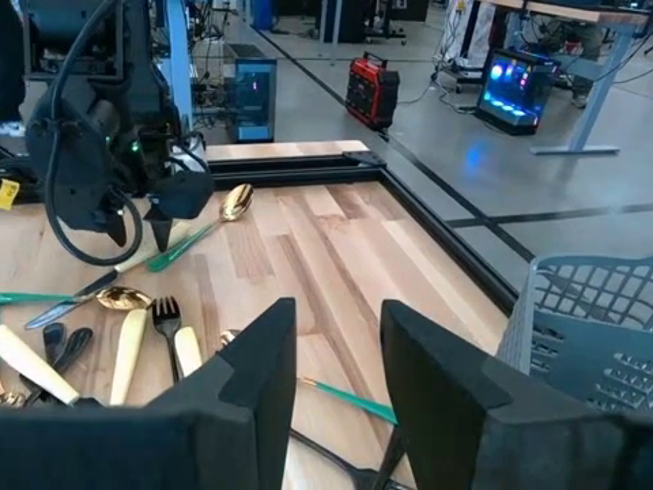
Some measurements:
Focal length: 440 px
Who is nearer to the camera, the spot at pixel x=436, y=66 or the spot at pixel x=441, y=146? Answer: The spot at pixel x=441, y=146
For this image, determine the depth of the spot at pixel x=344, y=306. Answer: 0.48 m
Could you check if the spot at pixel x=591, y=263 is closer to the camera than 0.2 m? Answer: No
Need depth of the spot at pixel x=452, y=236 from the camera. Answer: 0.59 m
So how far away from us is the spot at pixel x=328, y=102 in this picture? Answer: 3.64 m
